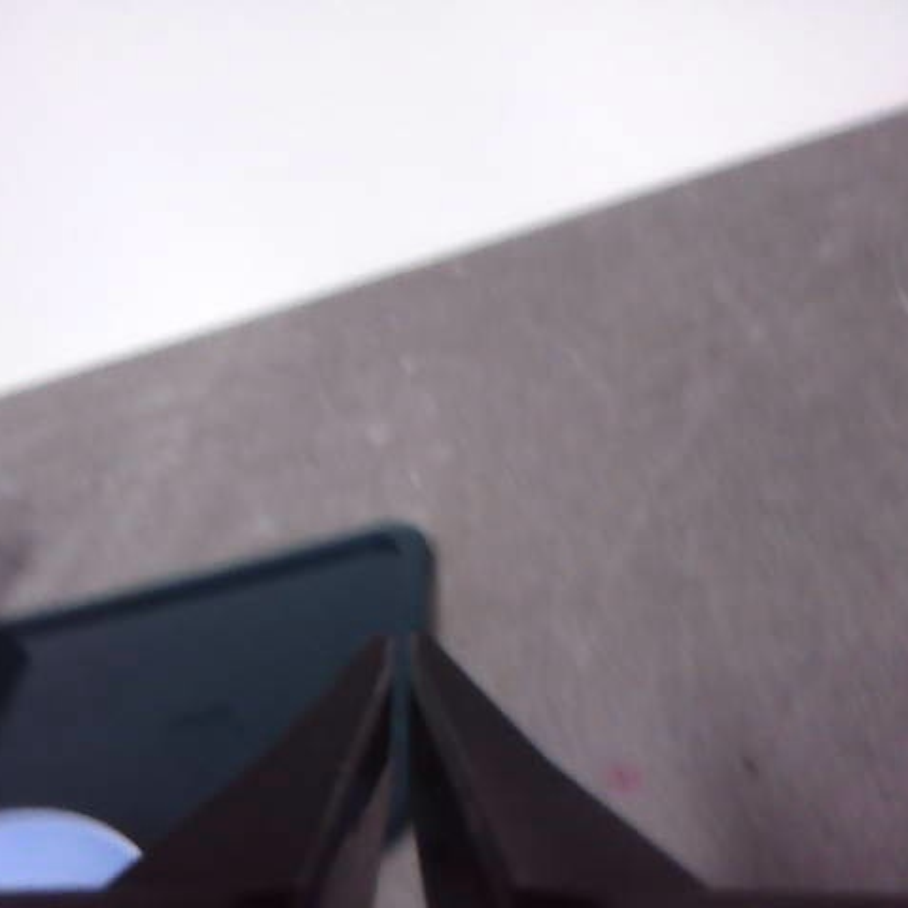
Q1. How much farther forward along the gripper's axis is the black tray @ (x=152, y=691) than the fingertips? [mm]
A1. 196 millimeters

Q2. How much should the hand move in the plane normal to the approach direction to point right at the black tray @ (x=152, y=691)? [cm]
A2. left: 10.3 centimeters, then down: 15.3 centimeters

